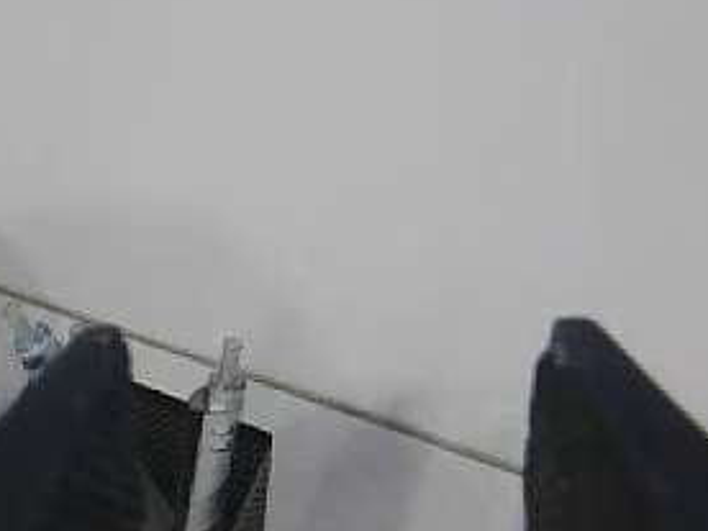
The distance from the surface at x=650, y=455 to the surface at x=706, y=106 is 53.2 centimeters.
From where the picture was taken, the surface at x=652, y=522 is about 8.7 centimeters away.
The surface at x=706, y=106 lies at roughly 59.7 centimeters from the camera.
